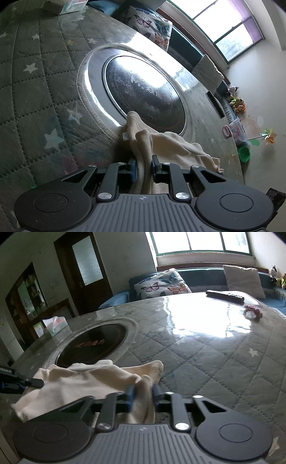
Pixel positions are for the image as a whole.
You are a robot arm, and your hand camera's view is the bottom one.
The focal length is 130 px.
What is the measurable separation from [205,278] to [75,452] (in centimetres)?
195.3

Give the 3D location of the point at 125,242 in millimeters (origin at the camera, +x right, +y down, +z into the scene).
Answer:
(-262, -1661, 1399)

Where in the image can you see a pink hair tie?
[255,311]

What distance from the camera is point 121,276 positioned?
1773 mm

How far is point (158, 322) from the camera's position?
345mm

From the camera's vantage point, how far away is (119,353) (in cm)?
27.7

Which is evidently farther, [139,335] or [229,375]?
[139,335]

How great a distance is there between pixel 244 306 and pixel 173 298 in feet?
0.95

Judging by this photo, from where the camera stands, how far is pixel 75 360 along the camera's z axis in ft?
1.01

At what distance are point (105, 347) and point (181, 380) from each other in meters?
0.21

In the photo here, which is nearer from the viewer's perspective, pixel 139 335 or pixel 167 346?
pixel 167 346

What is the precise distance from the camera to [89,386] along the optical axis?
0.554 ft

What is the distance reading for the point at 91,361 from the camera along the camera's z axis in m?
0.28

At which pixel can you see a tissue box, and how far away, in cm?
(56, 324), 55.4 cm

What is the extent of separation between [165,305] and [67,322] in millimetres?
573

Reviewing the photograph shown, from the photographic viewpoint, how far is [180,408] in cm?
7.3

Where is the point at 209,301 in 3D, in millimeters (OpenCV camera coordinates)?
(235, -193, 401)

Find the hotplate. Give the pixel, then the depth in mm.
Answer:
(92, 344), 348 mm

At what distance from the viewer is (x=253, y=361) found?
16.1 cm

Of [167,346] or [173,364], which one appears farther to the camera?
[167,346]

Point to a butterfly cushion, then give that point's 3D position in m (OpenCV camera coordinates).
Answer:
[162, 283], at (0.235, -0.855, 1.403)

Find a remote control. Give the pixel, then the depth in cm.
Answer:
(225,296), 39.2 cm
